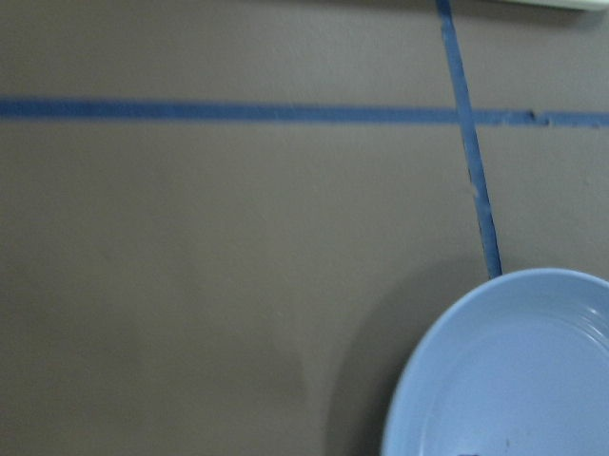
Checking the light blue plate at (515, 371) against pixel (107, 222), the farther from the camera turns out to be the light blue plate at (515, 371).
The camera is separated from pixel (519, 30) by 10.9 inches.
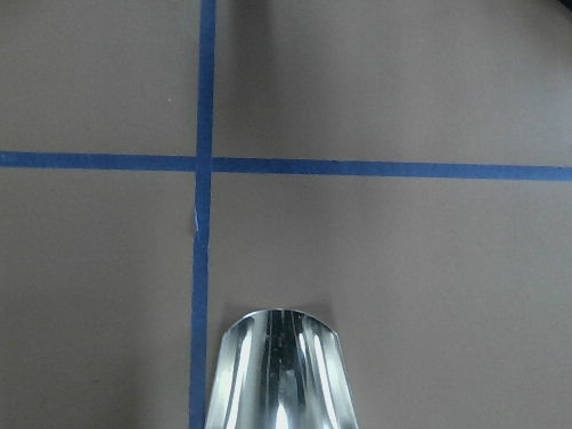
Checking the metal scoop at (276, 412) against pixel (434, 117), the farther from the camera turns out to be pixel (434, 117).
The camera is separated from pixel (254, 329) by 13.1 inches.
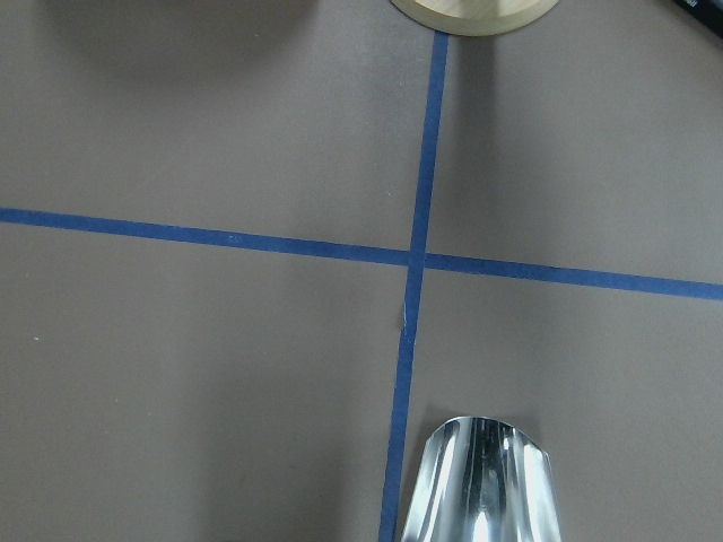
The camera is separated from pixel (147, 264) by 13.7 inches.
